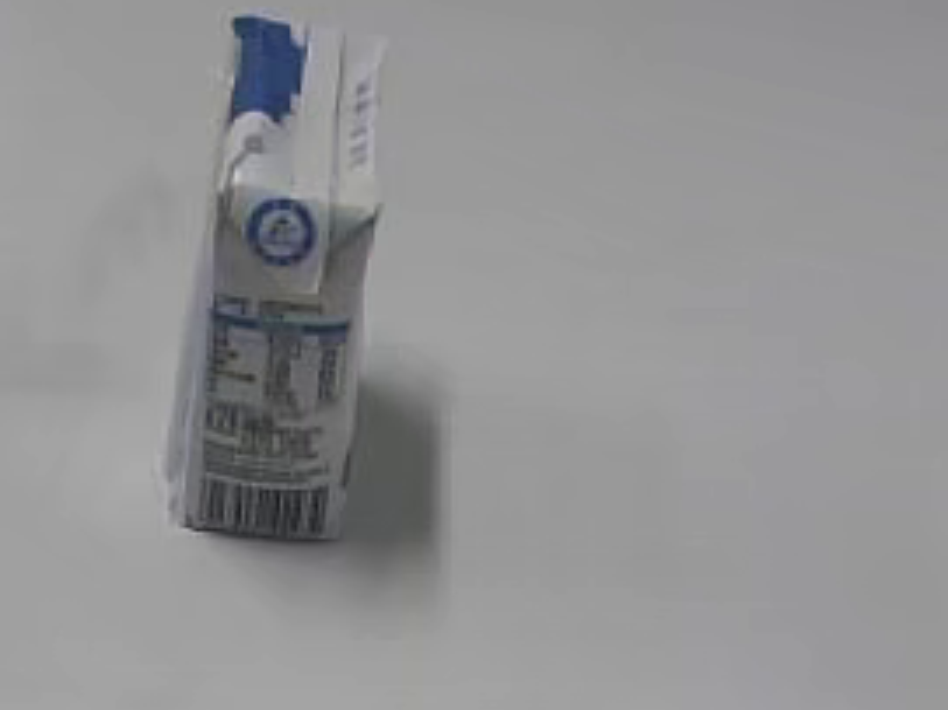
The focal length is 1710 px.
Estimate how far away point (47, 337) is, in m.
0.461
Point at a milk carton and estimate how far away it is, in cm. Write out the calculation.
Pixel: (285, 288)
Opposite edges: (248, 538), (316, 32)
Size in pixels = √((316 - 248)² + (538 - 32)²) = 511 px
Actual size ≈ 11.7 cm
Distance = focal length · actual size / size in pixels = 1710 · 11.7 / 511 = 39.2 cm
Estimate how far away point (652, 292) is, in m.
0.492
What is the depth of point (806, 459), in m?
0.454
